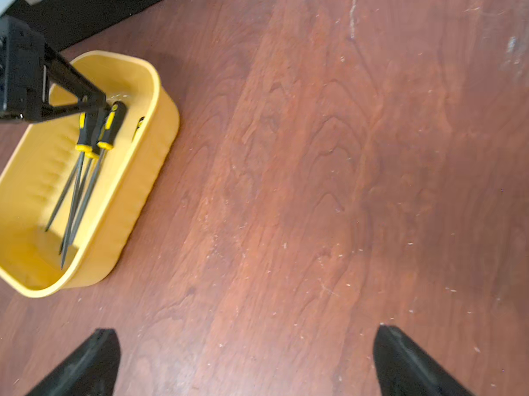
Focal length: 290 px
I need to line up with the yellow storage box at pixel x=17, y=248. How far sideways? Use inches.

left: 10.7 inches

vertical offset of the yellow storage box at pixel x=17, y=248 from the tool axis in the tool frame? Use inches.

down: 5.1 inches

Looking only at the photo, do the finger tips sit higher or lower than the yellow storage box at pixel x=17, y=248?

lower

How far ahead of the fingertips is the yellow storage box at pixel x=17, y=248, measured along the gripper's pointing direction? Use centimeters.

20.6 centimeters

